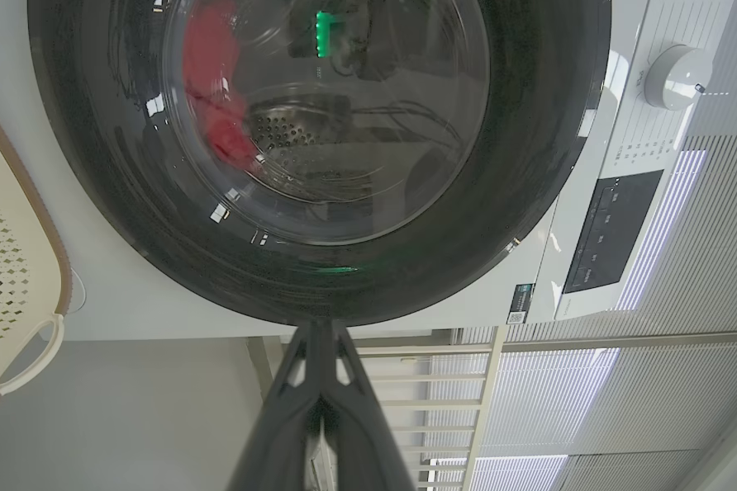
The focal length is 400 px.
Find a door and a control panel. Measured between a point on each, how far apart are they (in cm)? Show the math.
Door: at (547, 139), depth: about 34.9 cm
Control panel: at (606, 228), depth: about 46.2 cm
Offset in the image plane: about 14.8 cm
Depth offset = 46.2 - 34.9 = 11.3 cm
Straight-line distance = sqrt(offset in the image plane^2 + depth offset^2) = sqrt(14.8^2 + 11.3^2) = 18.6 cm
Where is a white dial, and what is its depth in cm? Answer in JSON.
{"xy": [672, 76], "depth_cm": 36.1}
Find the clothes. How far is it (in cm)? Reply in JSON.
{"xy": [212, 55], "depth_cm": 39.8}
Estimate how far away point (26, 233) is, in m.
0.444
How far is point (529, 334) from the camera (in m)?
1.644
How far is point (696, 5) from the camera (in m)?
0.337
